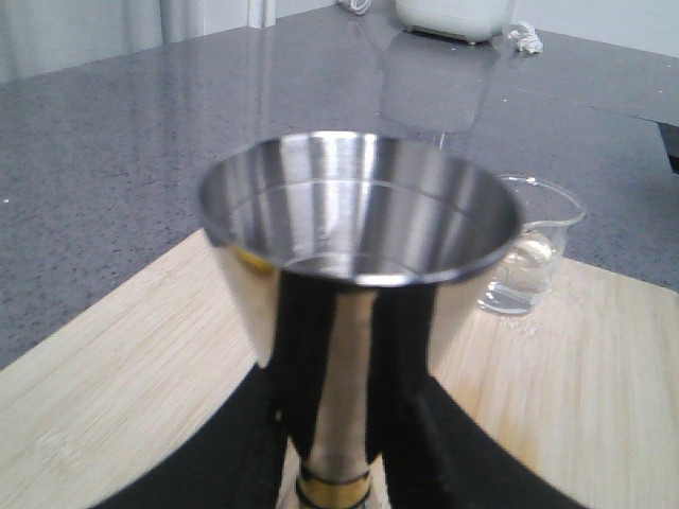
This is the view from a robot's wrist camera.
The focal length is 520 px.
How far away from the viewer does pixel 428,295 sit in cm? Leave out the unit.

6.1

does the camera sit more than 8 cm from pixel 378,280
(Y/N)

N

Estimate depth: pixel 328,195. (Unit: cm) Leave out the unit.

9.9

Which of the two, pixel 371,231 or pixel 438,39, is further from the camera?

pixel 438,39

Find the depth of pixel 162,381. (Unit: cm) Leave out the unit.

21.2

